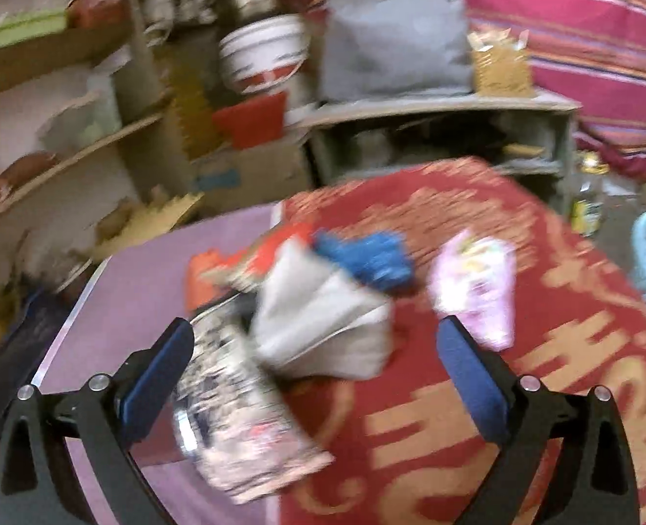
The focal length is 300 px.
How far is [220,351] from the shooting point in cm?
16.1

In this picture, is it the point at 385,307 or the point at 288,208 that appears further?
the point at 288,208

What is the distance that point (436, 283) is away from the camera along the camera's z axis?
22.4cm

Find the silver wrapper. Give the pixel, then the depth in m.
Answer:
[243,419], 0.143 m

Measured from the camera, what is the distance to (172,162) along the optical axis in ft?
2.446

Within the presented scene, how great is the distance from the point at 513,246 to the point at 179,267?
41.2cm

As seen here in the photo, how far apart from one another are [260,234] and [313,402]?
258 mm

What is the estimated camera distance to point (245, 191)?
77.4 cm

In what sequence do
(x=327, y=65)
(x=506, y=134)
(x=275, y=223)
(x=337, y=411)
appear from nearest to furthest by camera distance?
(x=337, y=411) < (x=275, y=223) < (x=506, y=134) < (x=327, y=65)

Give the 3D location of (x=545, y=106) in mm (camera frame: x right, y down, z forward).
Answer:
(557, -367, 519)

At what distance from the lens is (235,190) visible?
778 mm

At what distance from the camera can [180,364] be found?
9.4 cm

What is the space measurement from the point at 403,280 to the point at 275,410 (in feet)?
0.484

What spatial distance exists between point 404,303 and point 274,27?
91.0 centimetres

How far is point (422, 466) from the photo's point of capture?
0.468ft

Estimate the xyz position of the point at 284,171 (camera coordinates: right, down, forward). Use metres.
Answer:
(-0.092, -0.220, 0.702)

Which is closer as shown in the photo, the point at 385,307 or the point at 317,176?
the point at 385,307

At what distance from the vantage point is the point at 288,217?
0.416 m
